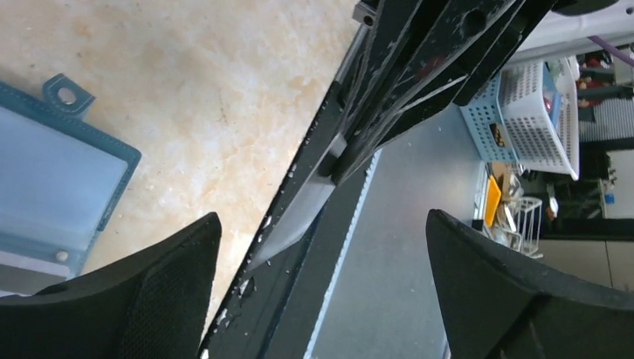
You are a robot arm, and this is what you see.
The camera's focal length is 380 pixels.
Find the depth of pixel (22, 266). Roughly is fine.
21cm
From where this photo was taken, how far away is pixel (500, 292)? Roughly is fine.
9cm
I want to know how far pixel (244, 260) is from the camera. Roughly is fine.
35cm
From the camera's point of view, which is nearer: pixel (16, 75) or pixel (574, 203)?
pixel (16, 75)
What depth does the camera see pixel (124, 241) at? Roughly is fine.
27cm
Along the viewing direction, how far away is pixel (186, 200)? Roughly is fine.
30cm
